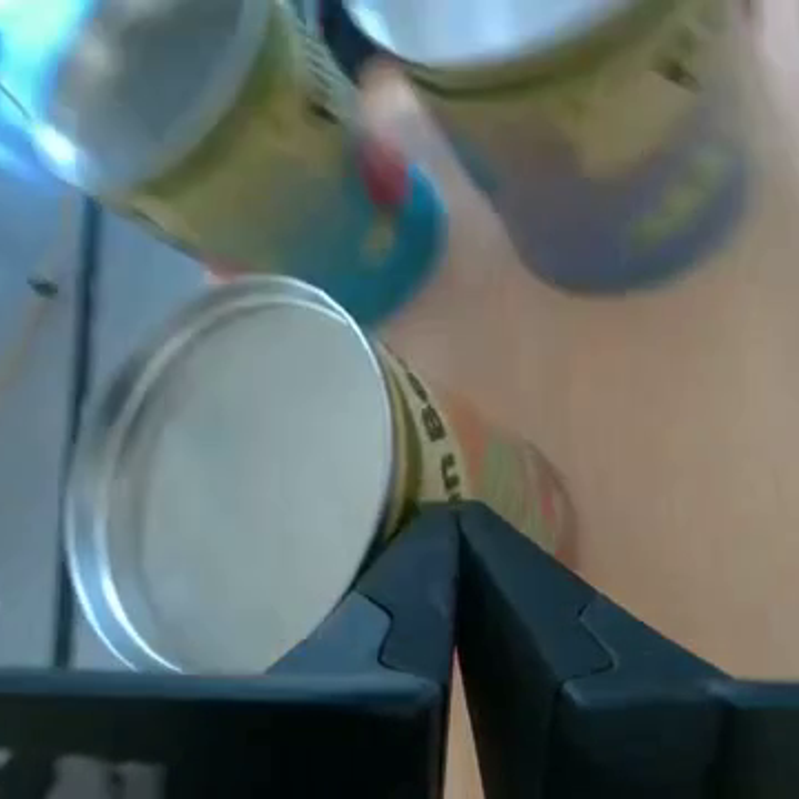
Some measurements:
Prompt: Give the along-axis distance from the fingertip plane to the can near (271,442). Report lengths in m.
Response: 0.025 m

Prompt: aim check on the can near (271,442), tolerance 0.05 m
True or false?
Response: True

